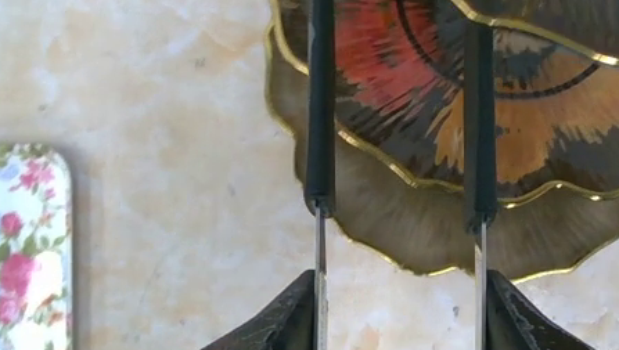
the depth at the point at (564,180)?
21.3 cm
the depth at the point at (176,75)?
40.0 cm
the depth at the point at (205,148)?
39.1 cm
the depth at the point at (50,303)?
38.6 cm
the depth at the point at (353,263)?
36.8 cm
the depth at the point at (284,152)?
38.4 cm
